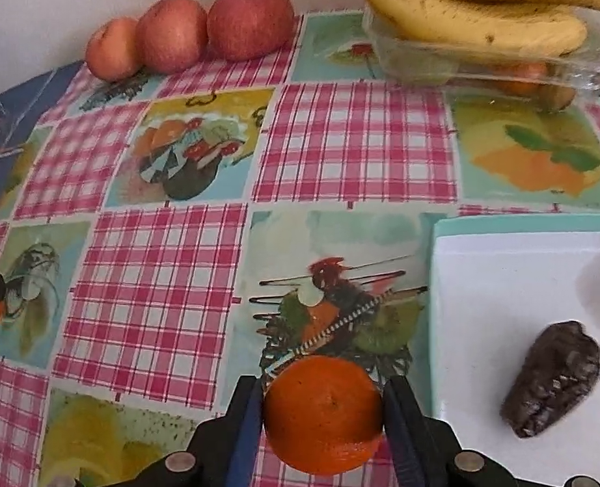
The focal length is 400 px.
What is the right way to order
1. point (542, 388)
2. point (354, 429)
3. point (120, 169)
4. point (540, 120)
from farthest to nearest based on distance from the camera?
1. point (120, 169)
2. point (540, 120)
3. point (542, 388)
4. point (354, 429)

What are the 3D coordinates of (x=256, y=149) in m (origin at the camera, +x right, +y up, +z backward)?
(-0.031, 0.066, -0.273)

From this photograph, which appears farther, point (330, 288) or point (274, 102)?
point (274, 102)

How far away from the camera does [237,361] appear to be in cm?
20.4

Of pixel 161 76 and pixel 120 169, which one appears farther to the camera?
pixel 161 76

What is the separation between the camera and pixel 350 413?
0.359 feet

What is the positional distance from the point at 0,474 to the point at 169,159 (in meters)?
0.269

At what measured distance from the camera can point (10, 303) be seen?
0.260 metres

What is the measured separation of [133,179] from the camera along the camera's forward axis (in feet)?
0.937

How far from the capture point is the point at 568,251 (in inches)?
7.37

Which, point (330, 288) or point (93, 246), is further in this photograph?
point (93, 246)

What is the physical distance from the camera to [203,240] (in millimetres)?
244

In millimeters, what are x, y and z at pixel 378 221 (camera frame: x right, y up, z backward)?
(44, 13, -224)

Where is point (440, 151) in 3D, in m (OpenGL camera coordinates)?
(0.089, 0.060, -0.239)

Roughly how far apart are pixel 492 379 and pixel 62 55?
615 mm

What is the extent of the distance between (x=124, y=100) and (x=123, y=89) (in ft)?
0.092

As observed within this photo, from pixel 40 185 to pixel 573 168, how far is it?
1.428ft

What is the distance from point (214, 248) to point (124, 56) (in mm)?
264

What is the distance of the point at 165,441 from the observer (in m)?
0.188

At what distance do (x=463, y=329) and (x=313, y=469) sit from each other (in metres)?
0.109

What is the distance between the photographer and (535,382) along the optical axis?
141 mm

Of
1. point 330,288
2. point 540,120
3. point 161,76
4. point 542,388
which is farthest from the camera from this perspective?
point 161,76

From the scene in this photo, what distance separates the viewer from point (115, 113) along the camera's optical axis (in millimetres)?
341
